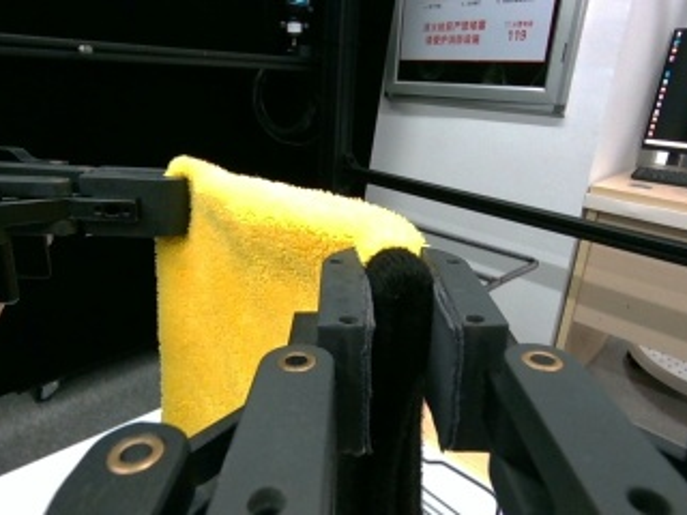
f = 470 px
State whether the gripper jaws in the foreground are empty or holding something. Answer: Holding dark fuzzy fabric
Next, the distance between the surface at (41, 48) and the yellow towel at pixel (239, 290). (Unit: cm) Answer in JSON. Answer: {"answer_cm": 108}
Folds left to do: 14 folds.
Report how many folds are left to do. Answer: There are 14 folds left to do.
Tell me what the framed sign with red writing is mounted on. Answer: The framed sign is mounted on the white wall.
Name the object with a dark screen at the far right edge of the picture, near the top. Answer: It is a computer monitor.
